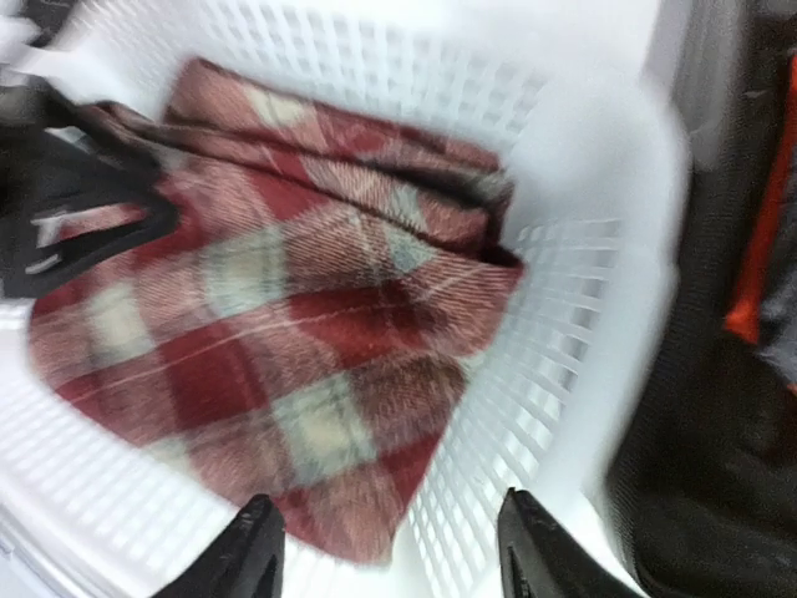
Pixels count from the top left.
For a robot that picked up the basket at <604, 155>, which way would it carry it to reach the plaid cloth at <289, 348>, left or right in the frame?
left
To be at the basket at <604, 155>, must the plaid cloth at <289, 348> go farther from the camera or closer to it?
closer
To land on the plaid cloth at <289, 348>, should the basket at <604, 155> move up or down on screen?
down
